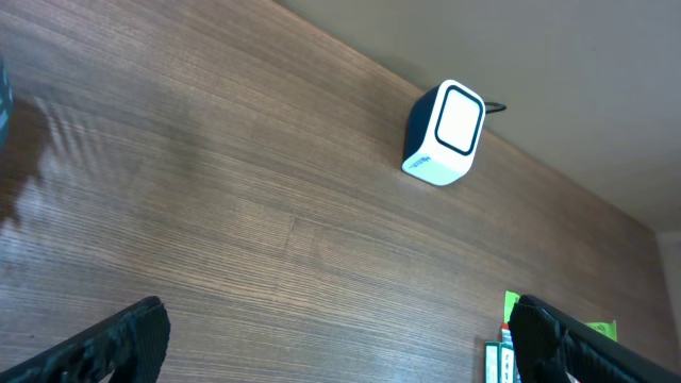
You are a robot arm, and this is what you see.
Checking: how far is pixel x=460, y=355 from my camera right now (meters)?
0.454

Depth check: which is nearer the camera, pixel x=594, y=63 or pixel x=202, y=145?
pixel x=202, y=145

Give me the depth of pixel x=147, y=364. In meters, please.
0.086

Please verify whether the lens is less than 0.27 m from pixel x=269, y=101.
No.

Range to pixel x=172, y=89 (meters)?
0.365

